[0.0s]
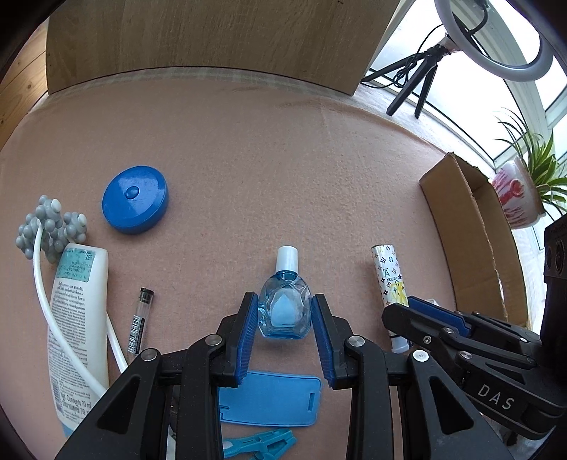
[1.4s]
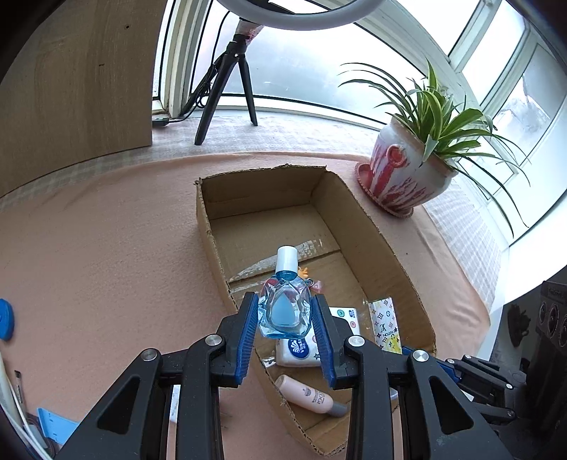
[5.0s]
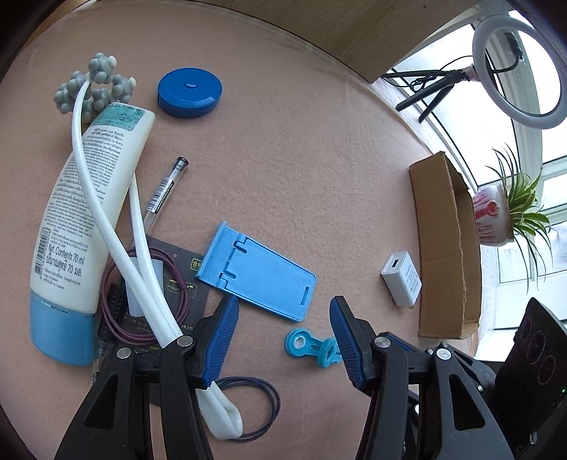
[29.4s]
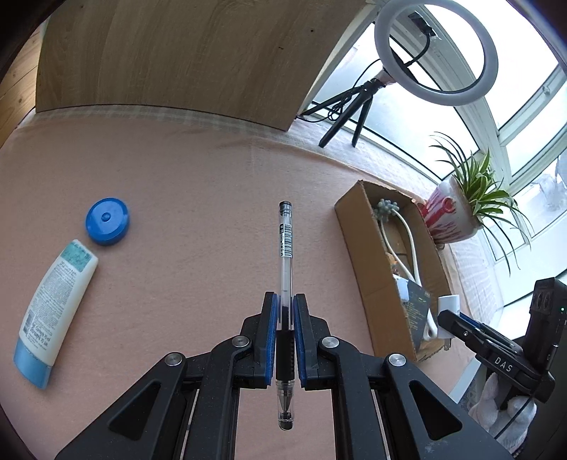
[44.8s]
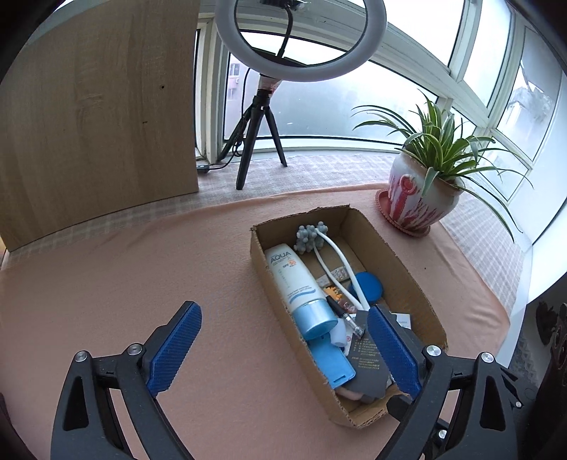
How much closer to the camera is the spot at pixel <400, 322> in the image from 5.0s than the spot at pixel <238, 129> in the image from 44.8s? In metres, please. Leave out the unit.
0.174
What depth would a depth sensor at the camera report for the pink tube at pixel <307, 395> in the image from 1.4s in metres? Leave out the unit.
0.132
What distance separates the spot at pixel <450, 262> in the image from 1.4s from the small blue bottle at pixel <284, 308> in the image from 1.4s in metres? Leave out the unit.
0.401
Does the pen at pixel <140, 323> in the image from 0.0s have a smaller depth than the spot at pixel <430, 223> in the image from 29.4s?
yes
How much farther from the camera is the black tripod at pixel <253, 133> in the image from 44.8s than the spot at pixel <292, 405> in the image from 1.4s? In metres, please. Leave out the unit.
0.215
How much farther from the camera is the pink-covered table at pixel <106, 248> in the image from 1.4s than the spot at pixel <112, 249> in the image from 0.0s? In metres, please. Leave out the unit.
0.059
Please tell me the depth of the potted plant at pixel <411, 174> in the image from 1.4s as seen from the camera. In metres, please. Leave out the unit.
0.258
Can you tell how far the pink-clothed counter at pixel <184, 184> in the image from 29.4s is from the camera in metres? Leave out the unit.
0.230
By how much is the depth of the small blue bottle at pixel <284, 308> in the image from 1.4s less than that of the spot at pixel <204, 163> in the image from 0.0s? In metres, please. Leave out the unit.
0.039
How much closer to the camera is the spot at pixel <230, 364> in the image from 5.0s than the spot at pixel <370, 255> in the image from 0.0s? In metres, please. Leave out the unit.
0.046
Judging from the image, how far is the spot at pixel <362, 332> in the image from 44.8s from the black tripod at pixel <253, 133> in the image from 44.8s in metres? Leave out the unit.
0.356
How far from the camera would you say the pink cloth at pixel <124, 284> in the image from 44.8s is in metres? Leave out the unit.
0.239
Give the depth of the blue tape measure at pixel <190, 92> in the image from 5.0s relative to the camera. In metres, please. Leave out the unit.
0.114
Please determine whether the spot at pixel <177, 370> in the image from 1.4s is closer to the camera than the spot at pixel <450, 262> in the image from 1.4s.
yes
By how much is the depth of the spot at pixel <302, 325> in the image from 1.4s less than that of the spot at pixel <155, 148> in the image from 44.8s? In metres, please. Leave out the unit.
0.184
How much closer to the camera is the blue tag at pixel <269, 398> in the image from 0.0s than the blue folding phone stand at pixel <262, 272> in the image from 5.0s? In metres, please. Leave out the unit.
0.033
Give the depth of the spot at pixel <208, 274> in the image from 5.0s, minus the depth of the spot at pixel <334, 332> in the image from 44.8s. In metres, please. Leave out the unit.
-0.089
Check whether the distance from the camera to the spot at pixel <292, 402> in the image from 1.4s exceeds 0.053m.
yes
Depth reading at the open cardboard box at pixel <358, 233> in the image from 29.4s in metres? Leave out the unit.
0.282
